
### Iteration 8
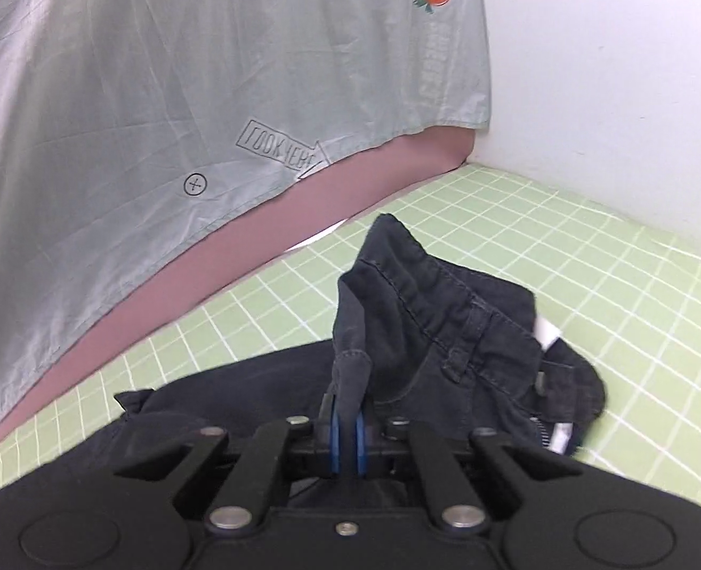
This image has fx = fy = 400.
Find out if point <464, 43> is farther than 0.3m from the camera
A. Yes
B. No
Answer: A
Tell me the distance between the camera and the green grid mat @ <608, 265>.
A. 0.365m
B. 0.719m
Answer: A
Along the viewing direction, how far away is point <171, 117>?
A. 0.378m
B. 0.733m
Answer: A
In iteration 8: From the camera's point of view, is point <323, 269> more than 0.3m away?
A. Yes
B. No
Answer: A
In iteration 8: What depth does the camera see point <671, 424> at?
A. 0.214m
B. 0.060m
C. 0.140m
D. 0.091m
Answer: A

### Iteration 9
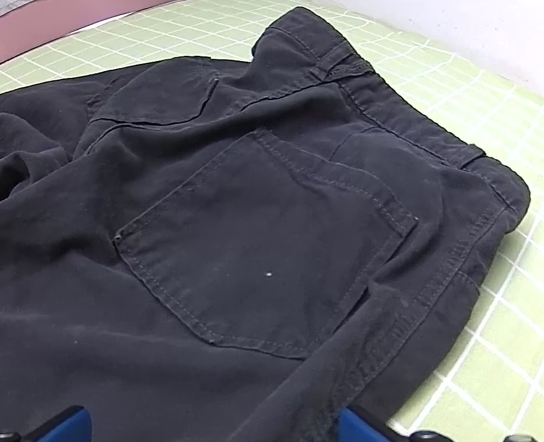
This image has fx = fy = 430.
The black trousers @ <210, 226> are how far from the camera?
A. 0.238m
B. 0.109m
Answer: A
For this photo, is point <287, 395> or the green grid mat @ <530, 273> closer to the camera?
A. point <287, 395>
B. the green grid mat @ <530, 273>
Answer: A
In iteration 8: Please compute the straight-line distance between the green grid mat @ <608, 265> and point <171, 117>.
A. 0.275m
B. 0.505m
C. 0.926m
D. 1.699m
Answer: B
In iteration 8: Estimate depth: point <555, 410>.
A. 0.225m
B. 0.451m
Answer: A
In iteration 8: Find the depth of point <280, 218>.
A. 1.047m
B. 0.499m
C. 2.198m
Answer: B
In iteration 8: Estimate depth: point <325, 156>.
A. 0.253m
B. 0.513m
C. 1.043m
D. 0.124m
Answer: B
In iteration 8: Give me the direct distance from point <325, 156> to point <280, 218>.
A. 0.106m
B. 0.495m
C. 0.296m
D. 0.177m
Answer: A
